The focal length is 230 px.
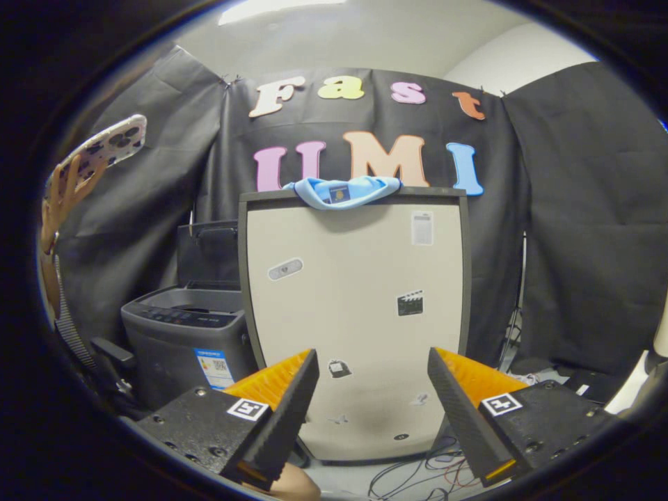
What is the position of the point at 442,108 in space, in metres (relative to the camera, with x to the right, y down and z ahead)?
(0.467, -0.791, 0.787)

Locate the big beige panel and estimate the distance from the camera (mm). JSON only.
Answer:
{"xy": [357, 306], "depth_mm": 314}

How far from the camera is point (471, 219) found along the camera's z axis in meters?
0.80

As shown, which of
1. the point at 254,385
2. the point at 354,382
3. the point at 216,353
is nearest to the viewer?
the point at 254,385

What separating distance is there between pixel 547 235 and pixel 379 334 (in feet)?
3.34

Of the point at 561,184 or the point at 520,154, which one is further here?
the point at 520,154

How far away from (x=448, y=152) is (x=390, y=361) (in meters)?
0.92

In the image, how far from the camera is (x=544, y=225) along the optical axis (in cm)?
71.7

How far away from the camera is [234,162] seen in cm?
86.7

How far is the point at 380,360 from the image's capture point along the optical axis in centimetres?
31.1

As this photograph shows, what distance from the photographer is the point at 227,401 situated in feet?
0.22

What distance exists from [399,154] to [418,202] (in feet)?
1.98

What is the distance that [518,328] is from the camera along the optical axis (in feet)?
2.82

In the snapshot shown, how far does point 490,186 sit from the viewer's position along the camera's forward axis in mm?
780

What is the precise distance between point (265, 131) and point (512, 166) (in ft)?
3.74

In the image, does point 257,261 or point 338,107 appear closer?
point 257,261

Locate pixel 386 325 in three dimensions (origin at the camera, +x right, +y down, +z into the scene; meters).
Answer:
(0.075, 0.129, 0.315)

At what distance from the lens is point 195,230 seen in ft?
2.12
